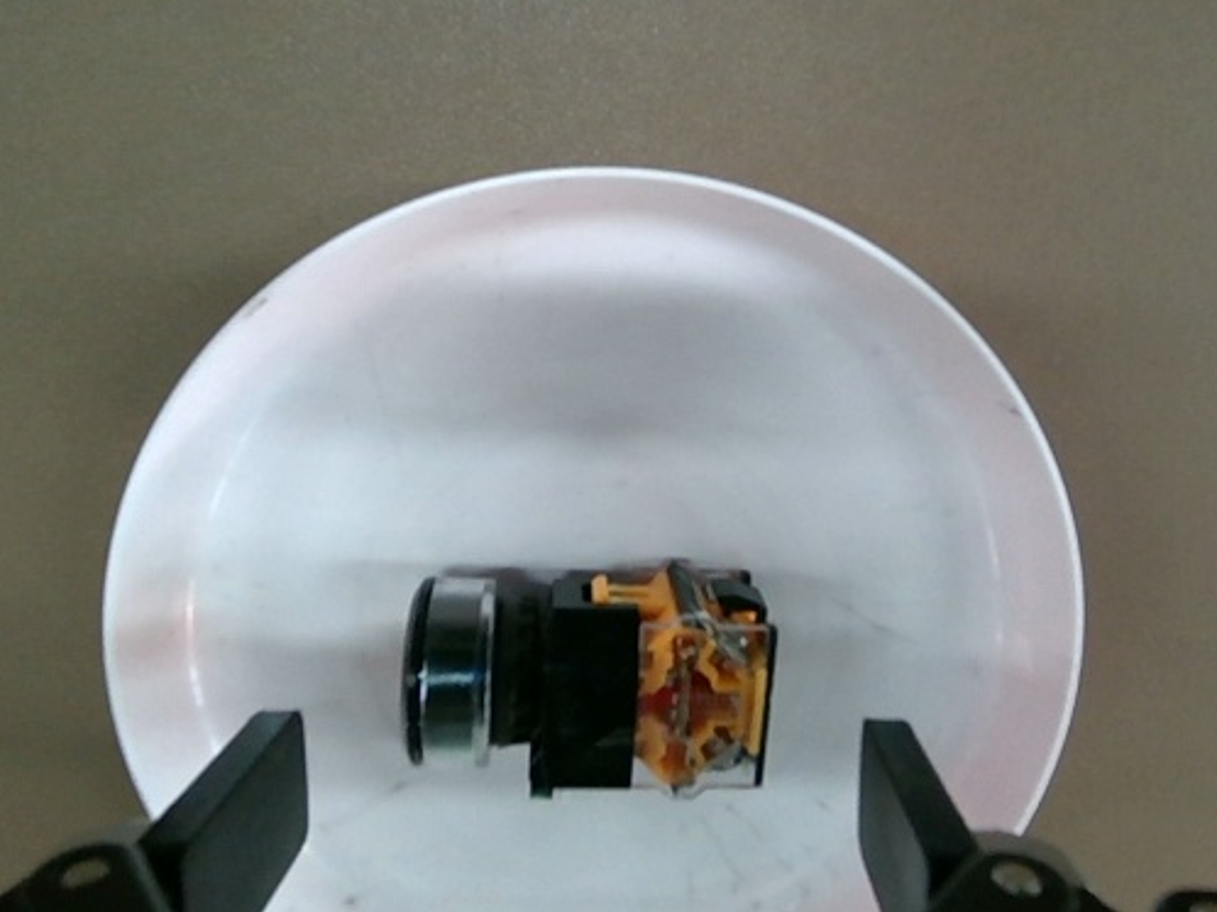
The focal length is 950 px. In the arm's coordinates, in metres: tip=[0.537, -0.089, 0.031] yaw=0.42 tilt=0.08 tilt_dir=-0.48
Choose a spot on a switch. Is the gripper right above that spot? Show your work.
Switch: pixel (592, 680)
Spot straight below the gripper: (591, 723)
Error right in the picture ≈ 0.000 m
Error up in the picture ≈ 0.008 m
Picture right, in the arm's axes = (cos(yaw), sin(yaw)) = (cos(0.42), sin(0.42)) = (0.913, 0.408)
Picture up, in the arm's axes = (-sin(yaw), cos(yaw)) = (-0.408, 0.913)
Move = error right × picture right + error up × picture up = 0.000 × (0.913, 0.408) + 0.008 × (-0.408, 0.913) = (-0.003, 0.007) m
New position = tip + move = (0.537, -0.089) + (-0.003, 0.007) = (0.534, -0.082) m
Distance to move = √((-0.003)² + 0.007²) = 0.008 m
Lined up (within 0.02 m)? 0.008 < 0.02, so yes
